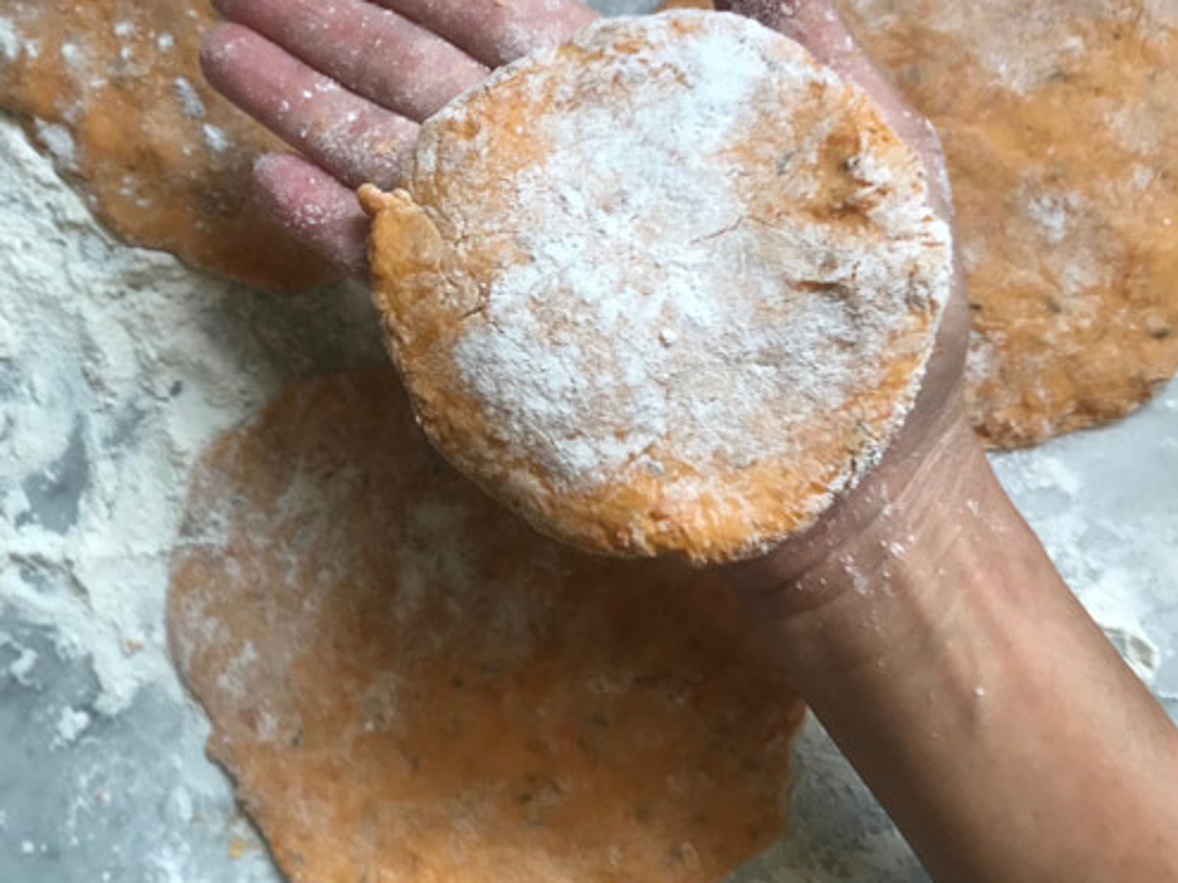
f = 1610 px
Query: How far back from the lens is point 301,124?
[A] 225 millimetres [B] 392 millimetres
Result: B
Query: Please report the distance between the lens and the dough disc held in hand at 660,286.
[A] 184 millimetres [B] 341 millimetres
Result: B
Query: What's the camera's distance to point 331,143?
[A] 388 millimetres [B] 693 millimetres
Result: A
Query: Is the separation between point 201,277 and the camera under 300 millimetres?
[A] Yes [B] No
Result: B
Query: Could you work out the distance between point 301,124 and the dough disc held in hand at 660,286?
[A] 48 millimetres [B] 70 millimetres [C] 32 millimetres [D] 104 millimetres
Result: D
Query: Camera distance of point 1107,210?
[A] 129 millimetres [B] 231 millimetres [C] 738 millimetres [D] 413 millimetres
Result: D
